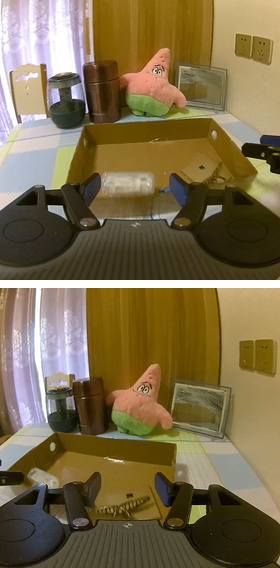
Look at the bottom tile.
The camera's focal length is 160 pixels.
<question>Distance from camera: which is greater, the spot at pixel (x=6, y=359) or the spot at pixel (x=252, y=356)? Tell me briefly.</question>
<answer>I think the spot at pixel (x=6, y=359).</answer>
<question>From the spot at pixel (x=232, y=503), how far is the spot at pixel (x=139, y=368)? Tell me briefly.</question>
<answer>Close to 54.8 centimeters.</answer>
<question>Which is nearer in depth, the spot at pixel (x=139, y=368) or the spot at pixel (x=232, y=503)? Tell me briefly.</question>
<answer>It's the spot at pixel (x=232, y=503).</answer>
